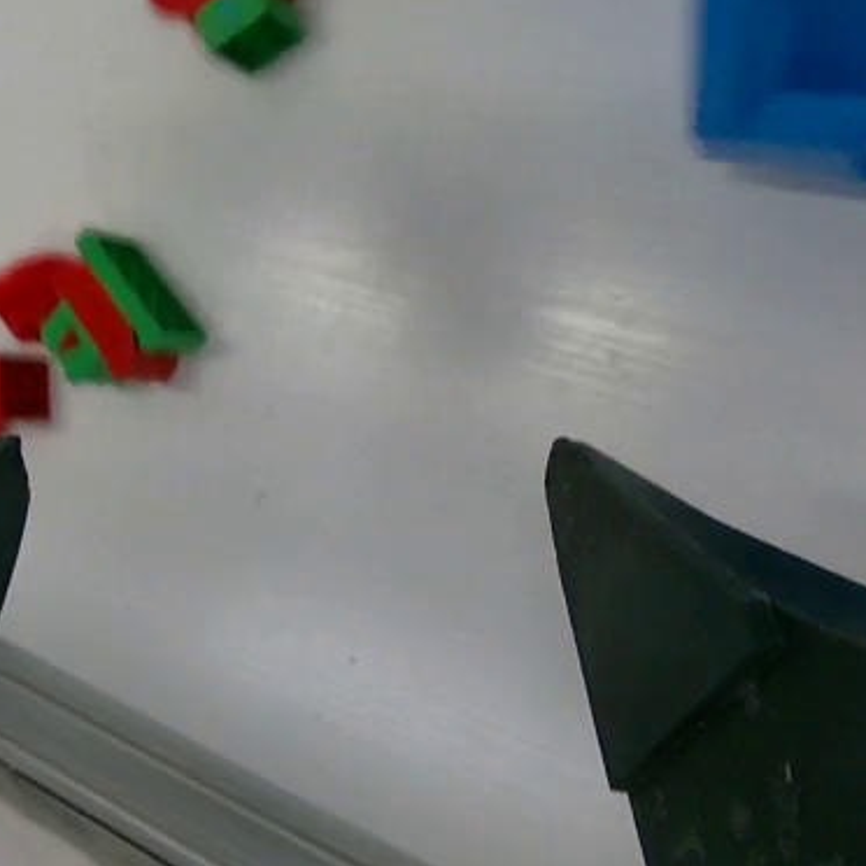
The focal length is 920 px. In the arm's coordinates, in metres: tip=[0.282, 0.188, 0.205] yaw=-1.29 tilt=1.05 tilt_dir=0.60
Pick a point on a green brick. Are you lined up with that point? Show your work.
Green brick: at (161, 320)
Spot straight below the gripper: (571, 445)
Error right in the picture ≈ -0.158 m
Error up in the picture ≈ 0.050 m
Picture right, in the arm's axes = (cos(yaw), sin(yaw)) = (cos(-1.29), sin(-1.29)) = (0.277, -0.961)
Picture up, in the arm's axes = (-sin(yaw), cos(yaw)) = (0.961, 0.277)
Move = error right × picture right + error up × picture up = -0.158 × (0.277, -0.961) + 0.050 × (0.961, 0.277) = (0.004, 0.166) m
Target = tip + move = (0.282, 0.188) + (0.004, 0.166) = (0.286, 0.354) m
Length of the move = √(0.004² + 0.166²) = 0.166 m
Lined up (within 0.02 m)? 0.166 ≥ 0.02, so no
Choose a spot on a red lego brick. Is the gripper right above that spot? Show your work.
Red lego brick: at (10, 382)
Spot straight below the gripper: (571, 445)
Error right in the picture ≈ -0.243 m
Error up in the picture ≈ 0.026 m
Picture right, in the arm's axes = (cos(yaw), sin(yaw)) = (cos(-1.29), sin(-1.29)) = (0.277, -0.961)
Picture up, in the arm's axes = (-sin(yaw), cos(yaw)) = (0.961, 0.277)
Move = error right × picture right + error up × picture up = -0.243 × (0.277, -0.961) + 0.026 × (0.961, 0.277) = (-0.042, 0.241) m
Target = tip + move = (0.282, 0.188) + (-0.042, 0.241) = (0.240, 0.429) m
Length of the move = √((-0.042)² + 0.241²) = 0.245 m
Lined up (within 0.02 m)? 0.245 ≥ 0.02, so no
